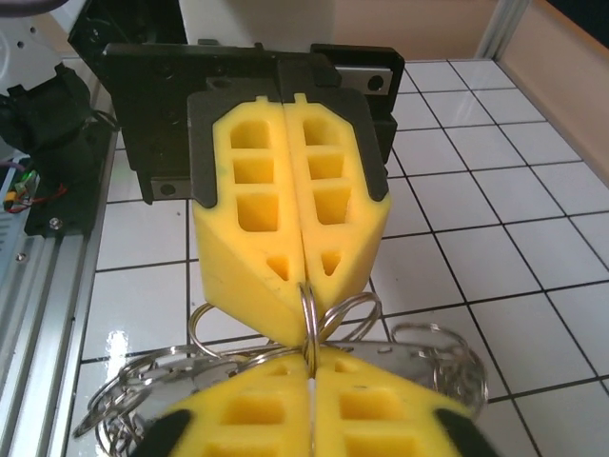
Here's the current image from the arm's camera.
Is the spot at (113, 342) more than 80 cm from where the picture was taken?
nope
How far back from the lens is the spot at (507, 361)?
around 38.0 cm
Is the spot at (362, 40) at a shallower depth than the spot at (492, 398)?
nope
Tell me the distance from the camera to the spot at (230, 163).
around 9.5 cm
what's the real distance the spot at (113, 342) to the spot at (230, 163)
around 33.9 cm
Can you tell how far the spot at (481, 215) is from the camera?
around 49.8 cm
Estimate the real-world distance between the spot at (507, 361) and the spot at (535, 300).
around 9.0 cm
